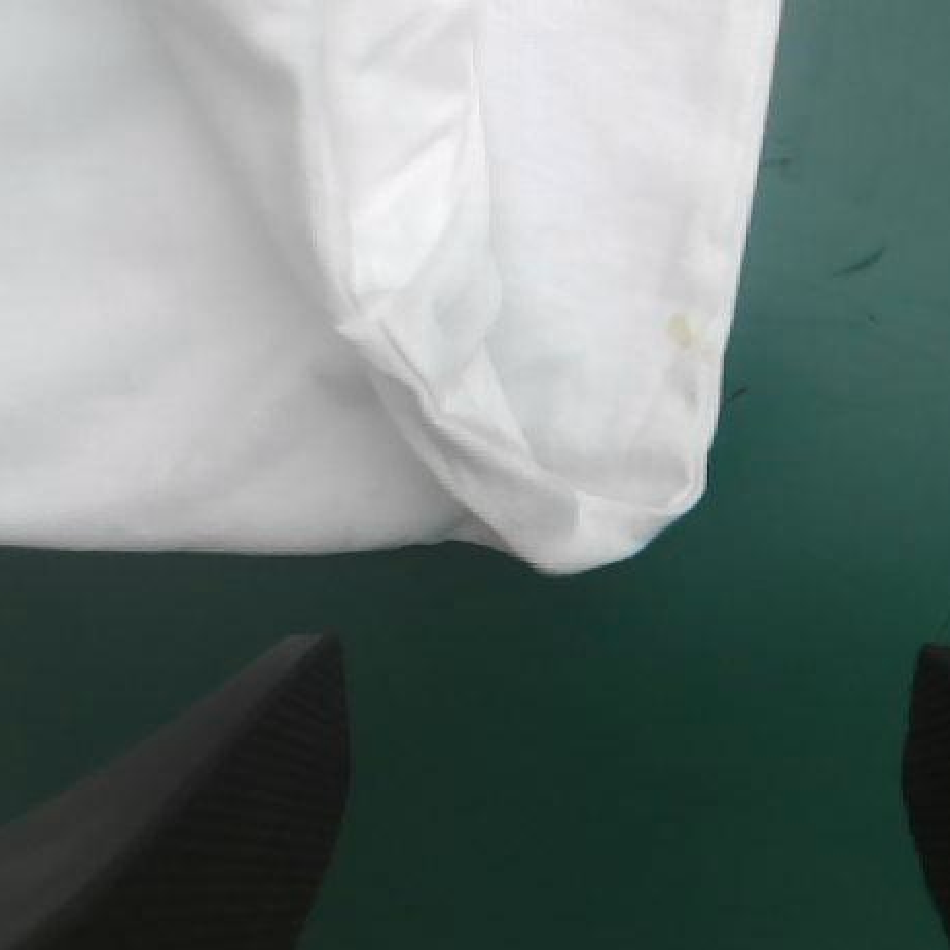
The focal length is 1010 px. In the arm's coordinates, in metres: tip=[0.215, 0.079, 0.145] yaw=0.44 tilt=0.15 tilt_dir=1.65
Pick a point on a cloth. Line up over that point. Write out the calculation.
Cloth: pixel (251, 272)
Where the gripper would land: (606, 543)
Gap right in the image ≈ -0.061 m
Gap up in the image ≈ 0.047 m
Image right, in the arm's axes = (cos(yaw), sin(yaw)) = (cos(0.44), sin(0.44)) = (0.905, 0.426)
Image up, in the arm's axes = (-sin(yaw), cos(yaw)) = (-0.426, 0.905)
Move = gap right × image right + gap up × image up = -0.061 × (0.905, 0.426) + 0.047 × (-0.426, 0.905) = (-0.075, 0.017) m
New position = tip + move = (0.215, 0.079) + (-0.075, 0.017) = (0.140, 0.096) m
Length of the move = √((-0.075)² + 0.017²) = 0.077 m
Lined up before the move (within 0.02 m)? 0.077 ≥ 0.02, so no
